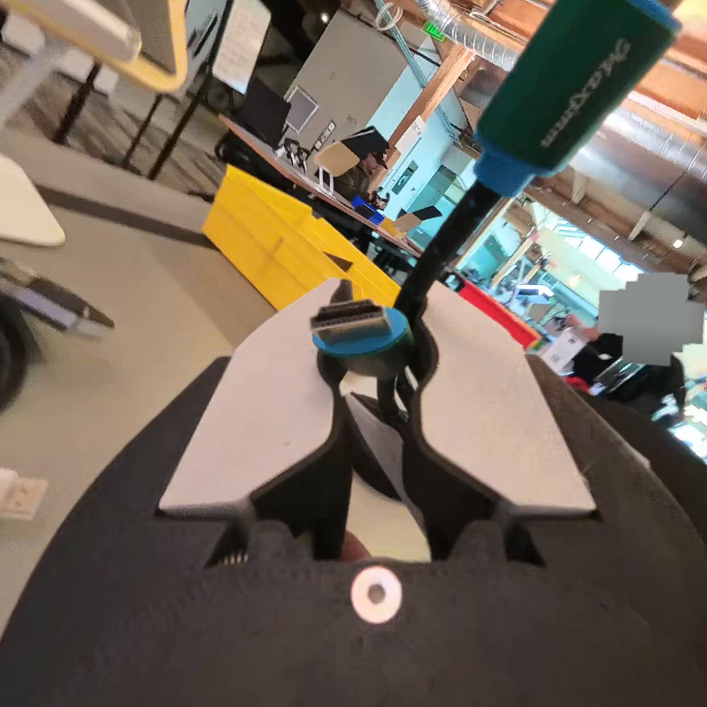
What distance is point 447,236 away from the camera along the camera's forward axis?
0.087 meters

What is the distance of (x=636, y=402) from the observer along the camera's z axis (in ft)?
7.655

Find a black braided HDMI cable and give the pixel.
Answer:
(440, 245)

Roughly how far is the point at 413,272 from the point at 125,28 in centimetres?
36.1

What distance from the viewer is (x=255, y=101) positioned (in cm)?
287.7

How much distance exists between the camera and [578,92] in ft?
0.203

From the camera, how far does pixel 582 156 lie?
376.9cm

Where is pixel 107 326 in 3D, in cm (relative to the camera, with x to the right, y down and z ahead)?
(-15.2, -2.0, 26.4)

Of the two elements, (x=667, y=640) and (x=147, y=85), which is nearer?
(x=667, y=640)

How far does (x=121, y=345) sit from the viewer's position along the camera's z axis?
0.312m

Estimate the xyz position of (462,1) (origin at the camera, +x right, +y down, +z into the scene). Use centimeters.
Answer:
(124.3, -399.9, 408.1)

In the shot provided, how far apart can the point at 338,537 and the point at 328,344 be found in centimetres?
12.2

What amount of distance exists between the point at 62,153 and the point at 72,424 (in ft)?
1.489

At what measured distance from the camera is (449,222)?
0.279 feet

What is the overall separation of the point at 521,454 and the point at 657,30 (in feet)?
0.236

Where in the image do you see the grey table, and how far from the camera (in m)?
[133,302], 0.362 m

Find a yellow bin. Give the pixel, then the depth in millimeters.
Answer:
(283, 245), 514 millimeters

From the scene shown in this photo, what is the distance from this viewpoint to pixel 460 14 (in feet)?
11.993

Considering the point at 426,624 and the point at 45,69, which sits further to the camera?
the point at 45,69
